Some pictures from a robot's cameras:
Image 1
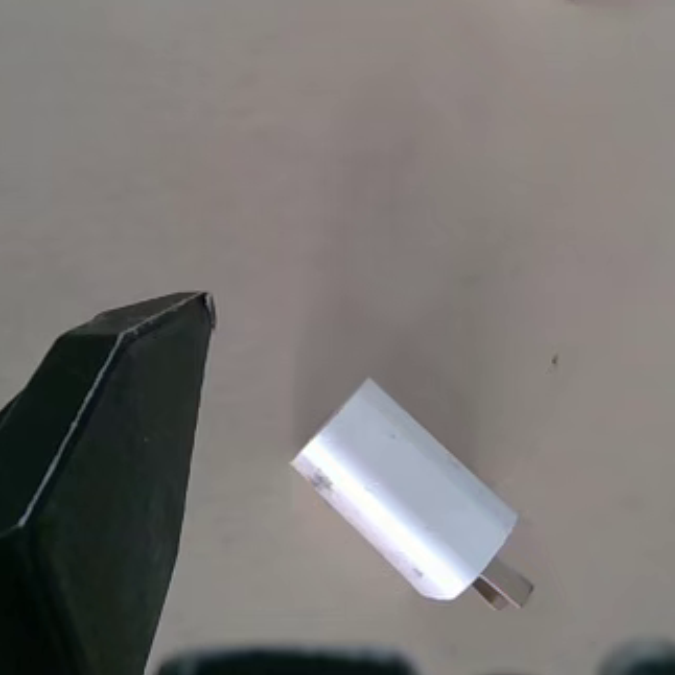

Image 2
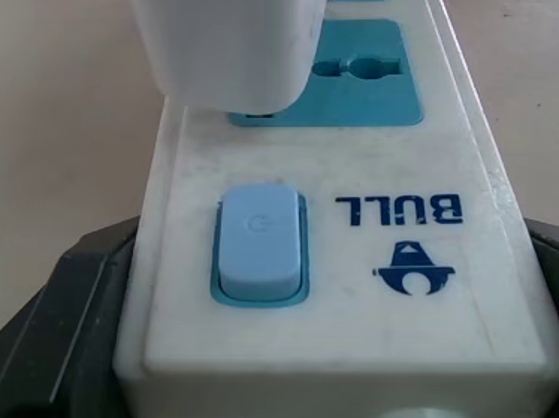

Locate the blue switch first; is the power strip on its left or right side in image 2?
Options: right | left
right
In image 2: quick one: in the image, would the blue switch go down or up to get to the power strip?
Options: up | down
down
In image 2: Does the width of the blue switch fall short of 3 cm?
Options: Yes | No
Yes
